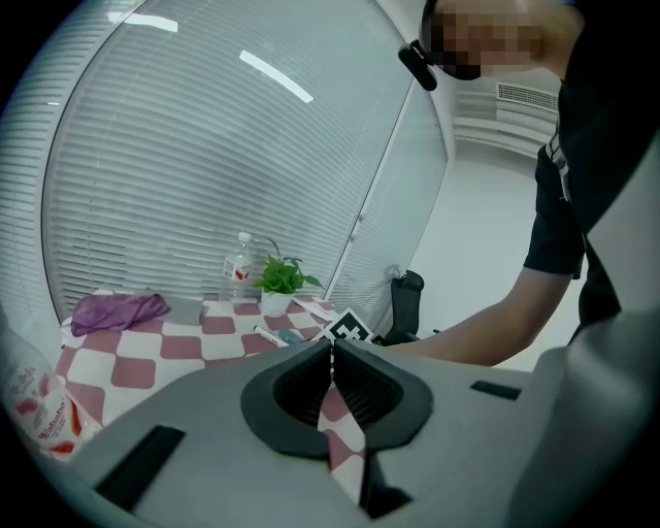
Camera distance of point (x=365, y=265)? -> It's roughly 991 mm from the lens.
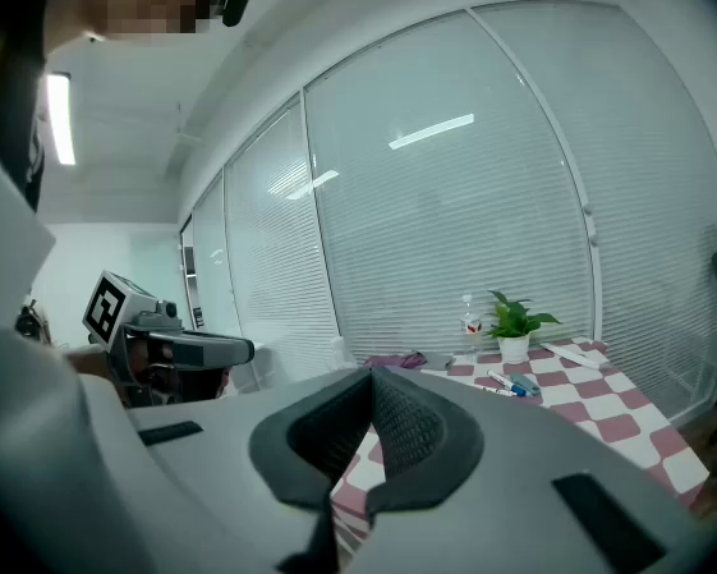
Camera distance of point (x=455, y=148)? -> It's roughly 582 mm from the lens.
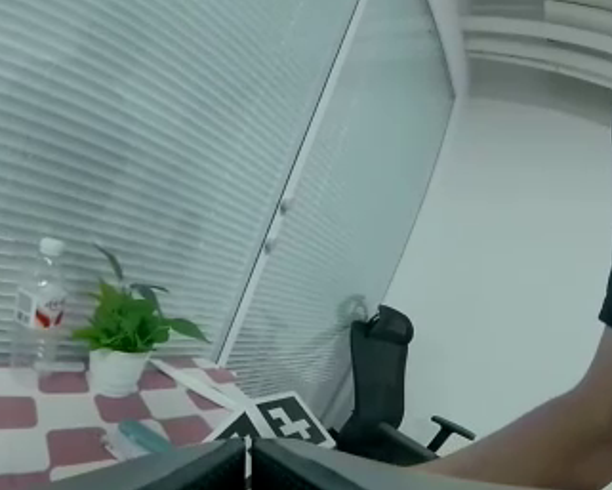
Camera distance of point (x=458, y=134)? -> It's roughly 1766 mm from the lens.
